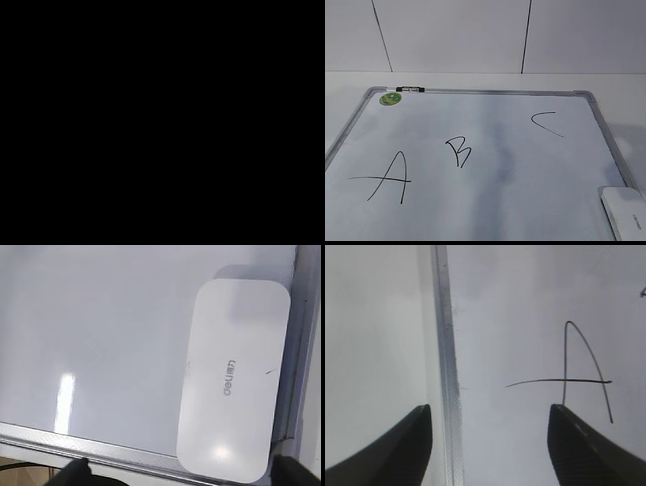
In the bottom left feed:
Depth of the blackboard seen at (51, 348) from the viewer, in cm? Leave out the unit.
30.9
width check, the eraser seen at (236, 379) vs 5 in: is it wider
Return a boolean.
false
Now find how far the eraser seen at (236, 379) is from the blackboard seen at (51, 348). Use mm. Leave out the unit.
163
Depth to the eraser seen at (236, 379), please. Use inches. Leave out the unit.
9.3
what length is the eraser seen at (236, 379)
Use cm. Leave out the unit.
13.1
